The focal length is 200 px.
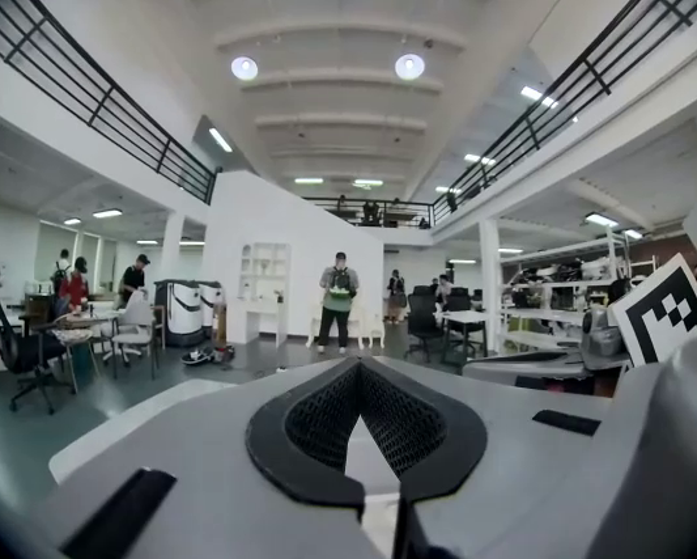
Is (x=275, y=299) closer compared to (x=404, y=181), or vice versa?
(x=275, y=299)

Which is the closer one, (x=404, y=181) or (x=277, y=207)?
(x=277, y=207)

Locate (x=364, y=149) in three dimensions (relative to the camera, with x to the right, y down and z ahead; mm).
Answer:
(558, -4769, 6394)

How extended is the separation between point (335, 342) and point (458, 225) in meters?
3.811

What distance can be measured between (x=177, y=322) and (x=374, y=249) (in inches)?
149.23

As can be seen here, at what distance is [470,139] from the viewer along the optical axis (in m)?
5.188

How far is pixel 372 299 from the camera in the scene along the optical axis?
395.3 centimetres

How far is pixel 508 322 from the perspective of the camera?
11.649ft

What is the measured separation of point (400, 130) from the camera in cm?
543.7

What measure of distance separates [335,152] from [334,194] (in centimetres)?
242.7

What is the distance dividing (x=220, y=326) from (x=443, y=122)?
725.9 cm

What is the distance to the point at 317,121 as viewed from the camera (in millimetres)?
5010

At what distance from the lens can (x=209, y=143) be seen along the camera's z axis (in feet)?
16.178

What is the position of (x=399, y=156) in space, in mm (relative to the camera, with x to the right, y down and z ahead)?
(1967, -4749, 6672)

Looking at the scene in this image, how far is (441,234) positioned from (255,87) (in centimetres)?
673.0

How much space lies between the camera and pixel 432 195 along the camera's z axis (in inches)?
356.31

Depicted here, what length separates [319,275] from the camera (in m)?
3.912

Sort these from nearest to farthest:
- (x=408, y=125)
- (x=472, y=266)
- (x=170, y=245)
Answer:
1. (x=170, y=245)
2. (x=408, y=125)
3. (x=472, y=266)

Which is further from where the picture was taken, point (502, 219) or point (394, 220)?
point (394, 220)

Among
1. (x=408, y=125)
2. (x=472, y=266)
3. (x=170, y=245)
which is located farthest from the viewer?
(x=472, y=266)

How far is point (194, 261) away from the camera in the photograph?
621.3cm

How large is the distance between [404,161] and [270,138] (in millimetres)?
5236

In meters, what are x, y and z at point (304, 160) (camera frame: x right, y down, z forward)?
(-1.829, -4.762, 7.053)
